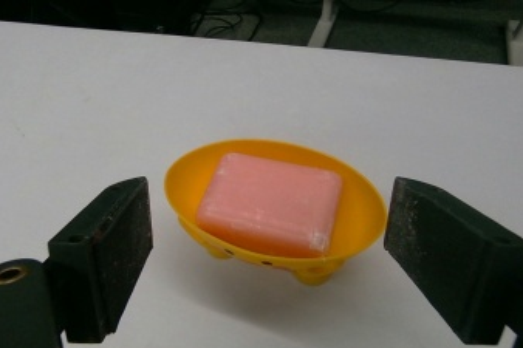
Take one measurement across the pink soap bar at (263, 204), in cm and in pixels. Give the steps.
True span ≈ 7.3 cm
Edge pixels: (205, 193), (333, 219)
Apparent span = √((333 - 205)² + (219 - 193)²) = 131 px
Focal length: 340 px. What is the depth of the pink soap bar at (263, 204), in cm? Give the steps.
Depth = focal length · true span / apparent span = 340 · 7.3 / 131 = 18.9 cm
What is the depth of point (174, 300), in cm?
21.8
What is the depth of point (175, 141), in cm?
30.2
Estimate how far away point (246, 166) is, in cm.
20.3
